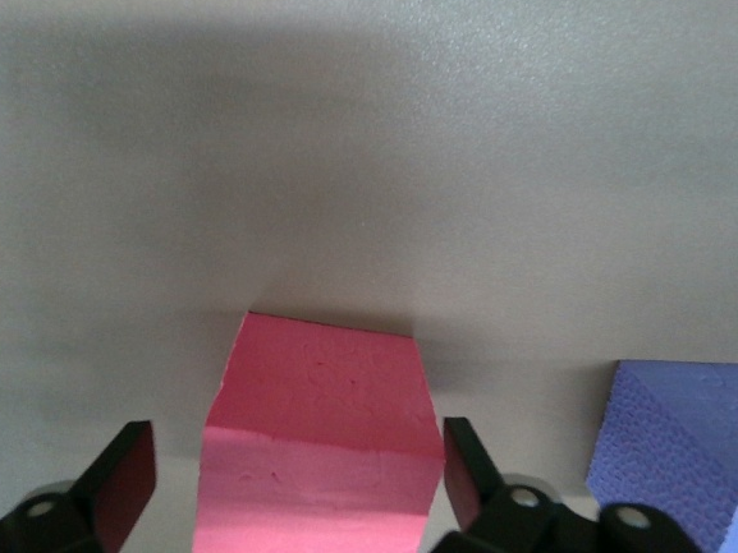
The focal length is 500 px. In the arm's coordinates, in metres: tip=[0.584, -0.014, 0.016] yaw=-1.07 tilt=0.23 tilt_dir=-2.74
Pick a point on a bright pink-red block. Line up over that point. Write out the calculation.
Bright pink-red block: pixel (321, 456)
Going straight down, the gripper lands at: (299, 428)
Offset right in the picture ≈ 0.009 m
Offset up in the picture ≈ 0.023 m (measured in the arm's xy plane; from this camera angle, the point appears below the landing spot)
Picture right, in the arm's axes = (cos(yaw), sin(yaw)) = (cos(-1.07), sin(-1.07)) = (0.480, -0.877)
Picture up, in the arm's axes = (-sin(yaw), cos(yaw)) = (0.877, 0.480)
Move = offset right × picture right + offset up × picture up = 0.009 × (0.480, -0.877) + 0.023 × (0.877, 0.480) = (0.024, 0.003) m
New position = tip + move = (0.584, -0.014) + (0.024, 0.003) = (0.608, -0.011) m
Length of the move = √(0.024² + 0.003²) = 0.024 m
Lined up before the move (within 0.02 m)? 0.024 ≥ 0.02, so no
